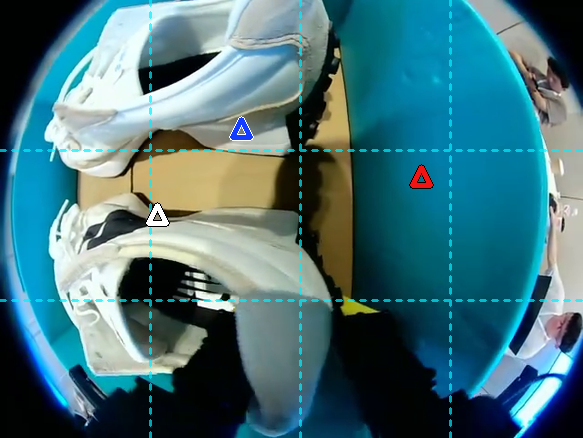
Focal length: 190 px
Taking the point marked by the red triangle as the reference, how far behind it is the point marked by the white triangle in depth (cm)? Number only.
6.0
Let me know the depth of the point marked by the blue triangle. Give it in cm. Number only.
9.7
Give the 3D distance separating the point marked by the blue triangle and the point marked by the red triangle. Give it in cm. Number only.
9.7
